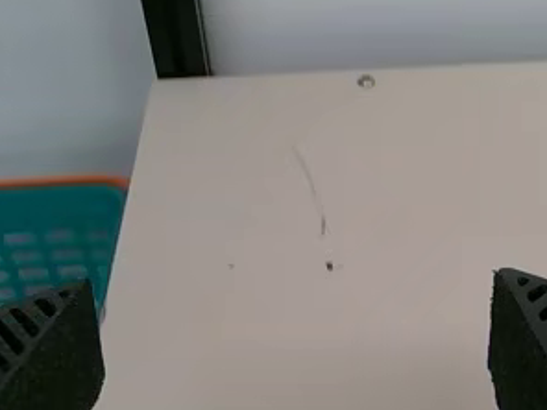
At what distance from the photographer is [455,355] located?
37.1 cm

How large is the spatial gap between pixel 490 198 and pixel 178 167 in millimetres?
212

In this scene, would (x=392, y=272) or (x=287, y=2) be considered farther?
(x=287, y=2)

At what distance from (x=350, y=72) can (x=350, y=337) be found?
0.869 ft

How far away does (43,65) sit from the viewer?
2.160 feet

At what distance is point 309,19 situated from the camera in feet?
2.04

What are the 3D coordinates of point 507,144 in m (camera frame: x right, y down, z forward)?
(0.165, -0.042, 0.503)

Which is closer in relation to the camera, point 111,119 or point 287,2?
point 287,2

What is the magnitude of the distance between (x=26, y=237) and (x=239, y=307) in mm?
277

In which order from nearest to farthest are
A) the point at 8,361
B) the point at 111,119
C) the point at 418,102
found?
1. the point at 8,361
2. the point at 418,102
3. the point at 111,119

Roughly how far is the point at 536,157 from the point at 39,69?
1.402ft

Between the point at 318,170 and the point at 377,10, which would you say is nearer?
the point at 318,170

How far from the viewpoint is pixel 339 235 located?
0.45 metres

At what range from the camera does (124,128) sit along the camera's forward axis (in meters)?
0.70

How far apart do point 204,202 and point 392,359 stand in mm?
173

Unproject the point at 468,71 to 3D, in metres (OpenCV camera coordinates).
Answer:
(0.155, -0.106, 0.574)

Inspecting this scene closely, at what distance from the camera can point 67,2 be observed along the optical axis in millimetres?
623

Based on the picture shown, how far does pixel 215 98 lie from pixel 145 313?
215 millimetres

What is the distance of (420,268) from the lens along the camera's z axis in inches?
16.60

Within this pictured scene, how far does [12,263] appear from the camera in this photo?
0.63 metres

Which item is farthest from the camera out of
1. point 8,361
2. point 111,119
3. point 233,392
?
point 111,119

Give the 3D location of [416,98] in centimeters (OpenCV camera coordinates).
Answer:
(10.9, -8.0, 55.0)

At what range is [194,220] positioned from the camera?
0.47 meters
